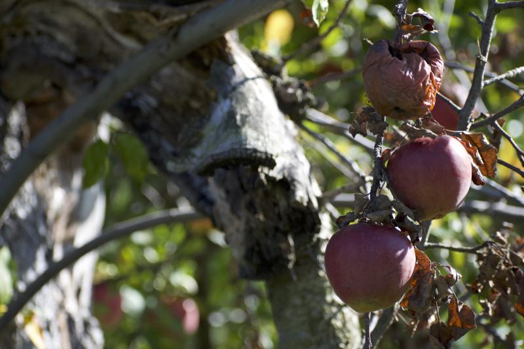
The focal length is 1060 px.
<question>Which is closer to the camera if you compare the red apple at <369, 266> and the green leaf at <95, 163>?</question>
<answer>red apple</answer>
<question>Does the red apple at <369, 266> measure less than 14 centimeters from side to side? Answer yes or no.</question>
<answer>Yes</answer>
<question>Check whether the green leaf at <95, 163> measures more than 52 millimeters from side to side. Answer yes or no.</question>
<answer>No</answer>
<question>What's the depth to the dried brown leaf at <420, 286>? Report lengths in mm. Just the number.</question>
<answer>856</answer>
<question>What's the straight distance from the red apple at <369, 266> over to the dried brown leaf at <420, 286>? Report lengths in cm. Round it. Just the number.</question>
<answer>6</answer>
